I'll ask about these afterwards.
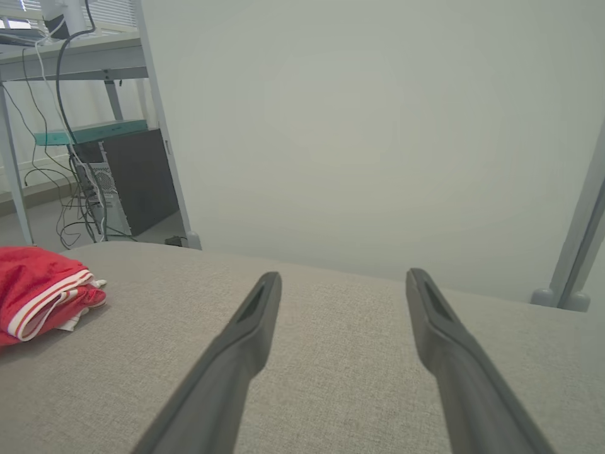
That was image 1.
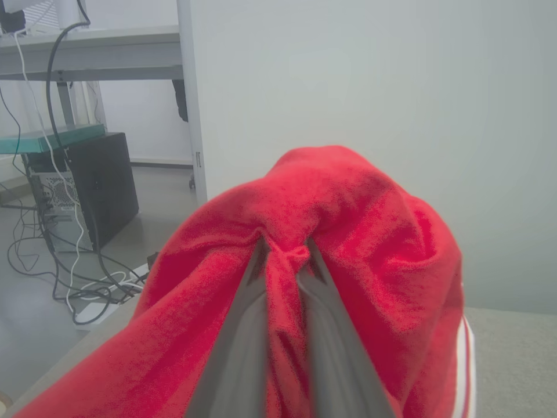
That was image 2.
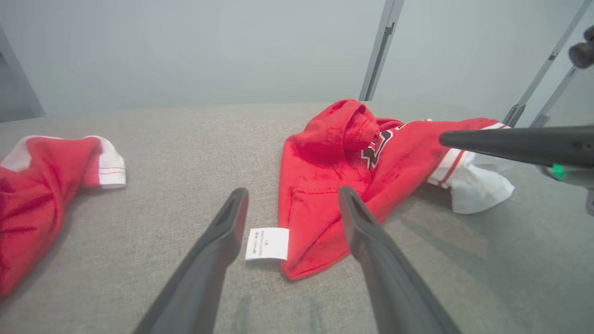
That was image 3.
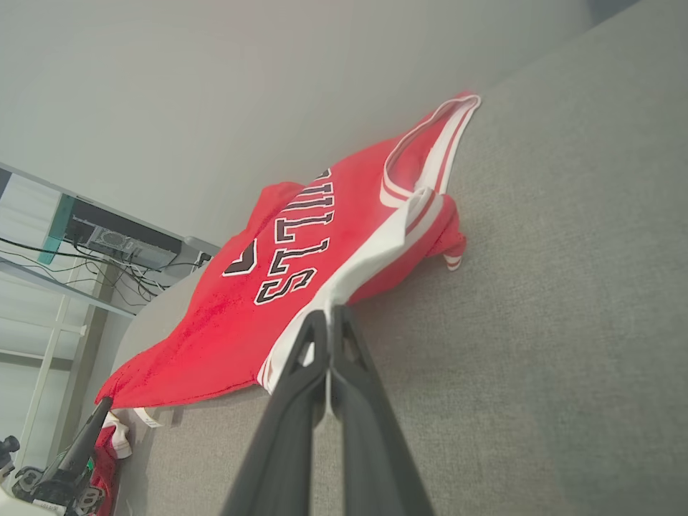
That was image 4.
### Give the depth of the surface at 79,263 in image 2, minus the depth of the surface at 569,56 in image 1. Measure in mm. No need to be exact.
733

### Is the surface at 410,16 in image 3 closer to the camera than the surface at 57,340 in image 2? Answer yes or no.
Yes

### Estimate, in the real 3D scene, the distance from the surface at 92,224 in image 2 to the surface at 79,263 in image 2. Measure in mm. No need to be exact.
163

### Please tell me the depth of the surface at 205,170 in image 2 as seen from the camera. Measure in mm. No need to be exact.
633

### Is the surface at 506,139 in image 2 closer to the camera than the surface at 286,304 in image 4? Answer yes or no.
No

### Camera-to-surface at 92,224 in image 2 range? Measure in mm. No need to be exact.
1174

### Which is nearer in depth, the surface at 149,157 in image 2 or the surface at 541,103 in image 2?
surface at 541,103 in image 2

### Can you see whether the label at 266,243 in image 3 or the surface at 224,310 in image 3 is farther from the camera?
label at 266,243 in image 3

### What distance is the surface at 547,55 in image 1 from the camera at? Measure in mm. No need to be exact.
450

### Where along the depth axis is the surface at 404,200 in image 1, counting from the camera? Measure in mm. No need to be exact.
642

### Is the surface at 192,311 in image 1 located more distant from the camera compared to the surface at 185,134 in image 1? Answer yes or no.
No

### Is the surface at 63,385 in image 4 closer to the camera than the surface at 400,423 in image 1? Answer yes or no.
No

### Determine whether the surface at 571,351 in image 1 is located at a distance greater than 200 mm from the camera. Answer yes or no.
Yes

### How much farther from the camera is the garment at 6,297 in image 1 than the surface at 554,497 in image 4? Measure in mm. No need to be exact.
178

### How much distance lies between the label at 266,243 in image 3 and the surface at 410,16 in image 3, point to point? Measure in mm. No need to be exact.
856

